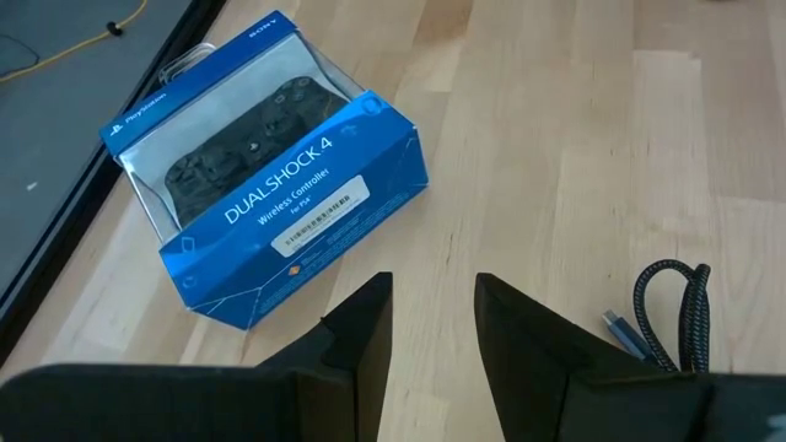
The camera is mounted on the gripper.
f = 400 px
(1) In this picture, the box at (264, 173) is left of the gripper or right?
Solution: From what I can see, left.
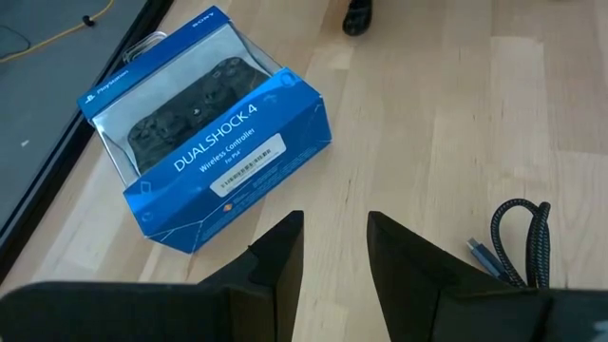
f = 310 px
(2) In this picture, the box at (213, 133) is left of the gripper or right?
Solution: From what I can see, left.
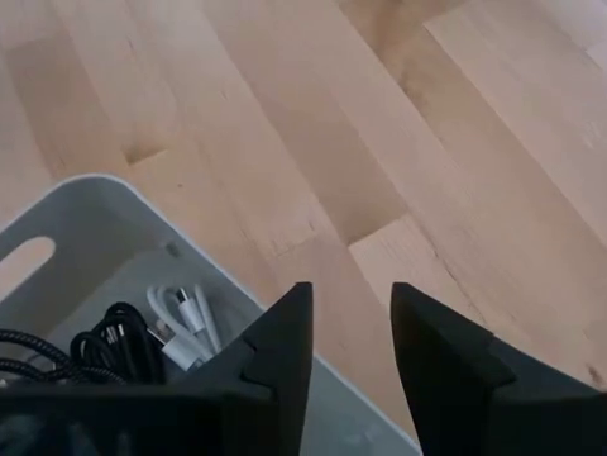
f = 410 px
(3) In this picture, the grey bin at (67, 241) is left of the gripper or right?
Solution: From what I can see, left.
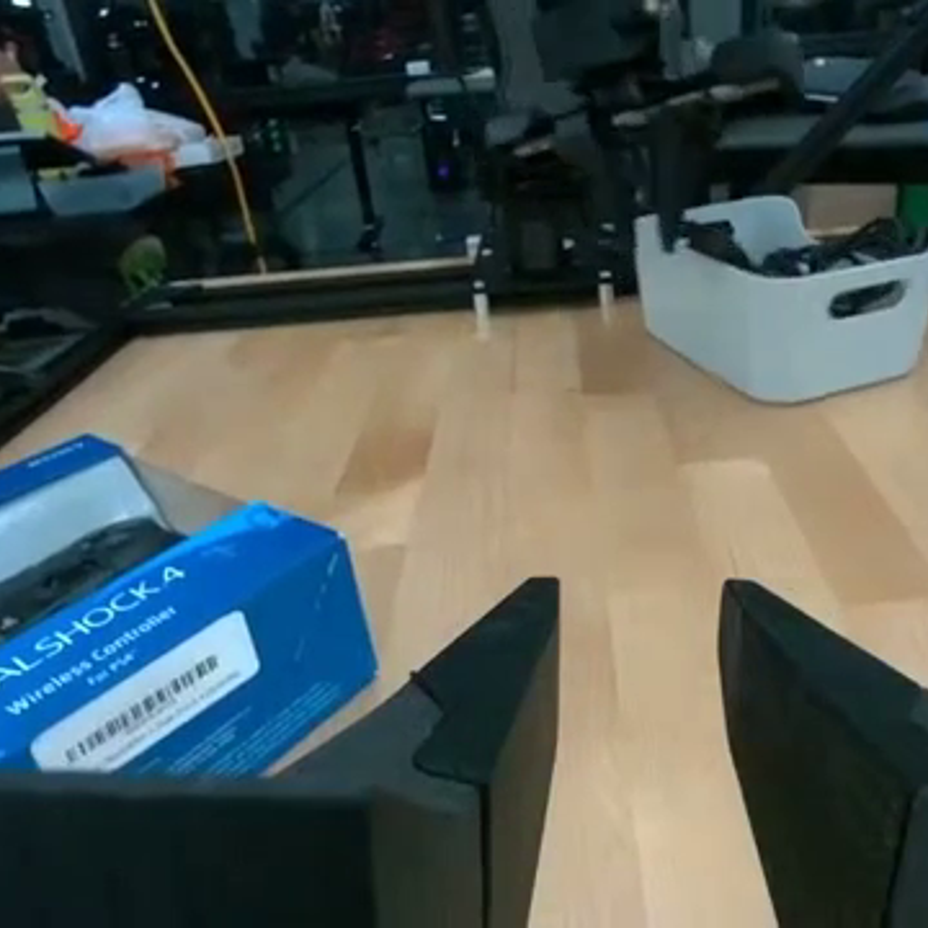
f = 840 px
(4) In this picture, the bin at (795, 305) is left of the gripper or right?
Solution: From what I can see, right.
